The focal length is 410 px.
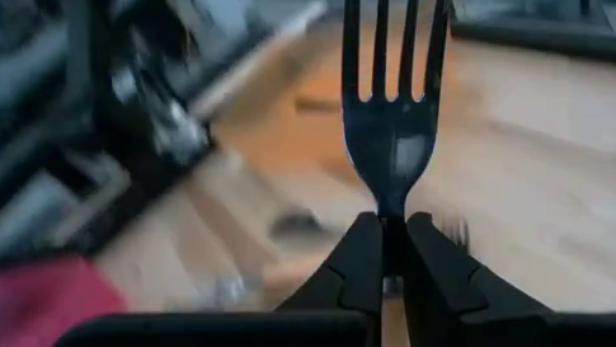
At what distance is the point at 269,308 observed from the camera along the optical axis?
36.6 centimetres

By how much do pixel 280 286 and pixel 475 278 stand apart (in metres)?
0.326

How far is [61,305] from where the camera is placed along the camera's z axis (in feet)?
1.668

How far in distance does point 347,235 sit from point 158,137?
20.85 inches

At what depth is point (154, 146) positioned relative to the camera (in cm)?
56.8

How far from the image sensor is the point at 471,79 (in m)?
0.432

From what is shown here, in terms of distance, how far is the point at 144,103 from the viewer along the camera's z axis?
0.573 meters

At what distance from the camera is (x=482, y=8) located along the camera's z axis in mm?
2050

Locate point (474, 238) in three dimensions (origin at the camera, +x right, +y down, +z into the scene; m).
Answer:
(0.128, 0.050, 0.307)

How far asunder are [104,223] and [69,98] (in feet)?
0.555

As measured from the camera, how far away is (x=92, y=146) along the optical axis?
524 mm

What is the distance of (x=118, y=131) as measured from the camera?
1.719 feet

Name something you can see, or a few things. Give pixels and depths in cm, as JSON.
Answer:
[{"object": "orange-handled fork", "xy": [386, 132], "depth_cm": 9.9}]

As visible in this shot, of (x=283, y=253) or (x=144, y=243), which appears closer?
(x=283, y=253)

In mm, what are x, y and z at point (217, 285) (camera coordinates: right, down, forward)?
(-89, 111, 423)

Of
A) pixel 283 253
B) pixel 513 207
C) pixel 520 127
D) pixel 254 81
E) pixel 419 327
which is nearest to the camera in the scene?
pixel 419 327

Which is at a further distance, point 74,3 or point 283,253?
point 74,3

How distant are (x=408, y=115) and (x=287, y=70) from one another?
1.824 ft
